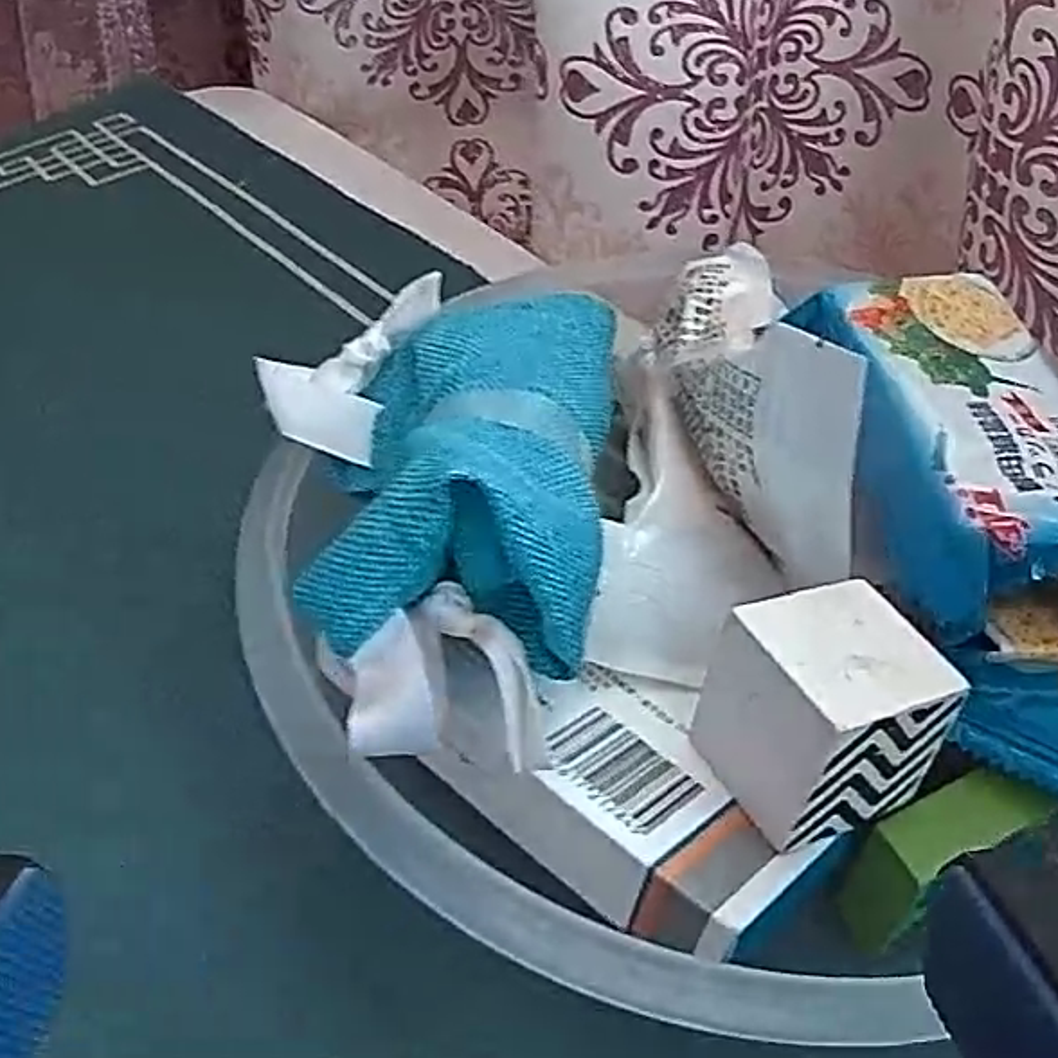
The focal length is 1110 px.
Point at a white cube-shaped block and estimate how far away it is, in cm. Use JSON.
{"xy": [830, 709], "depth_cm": 15.8}
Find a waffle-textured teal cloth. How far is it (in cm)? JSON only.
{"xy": [499, 400], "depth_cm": 20.1}
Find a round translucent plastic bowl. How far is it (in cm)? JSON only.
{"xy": [819, 994], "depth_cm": 14.8}
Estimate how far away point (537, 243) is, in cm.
38.0
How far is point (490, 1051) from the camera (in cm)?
17.8
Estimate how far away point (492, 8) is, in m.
0.46
